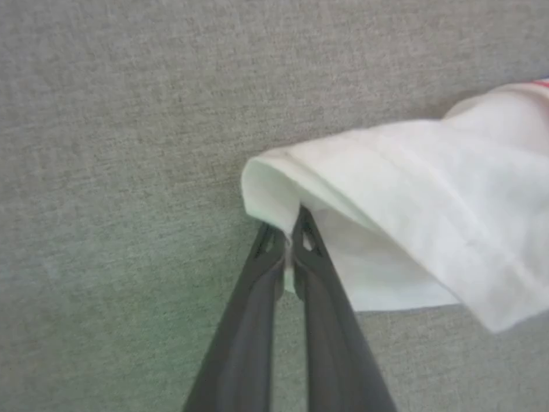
The depth of the surface at (34, 25) is 3 inches.
The depth of the surface at (31, 177) is 4 inches.
Straight-line distance, the surface at (236, 266) to the surface at (31, 177): 3 inches.
The distance between the lens and the surface at (129, 89) is 4 inches.
From the viewpoint of this photo, the surface at (236, 266) is 4 inches away.
In this image, the depth of the surface at (526, 95) is roughly 4 inches.
The segment joining the surface at (337, 316) and the surface at (526, 95) has a length of 4 inches.
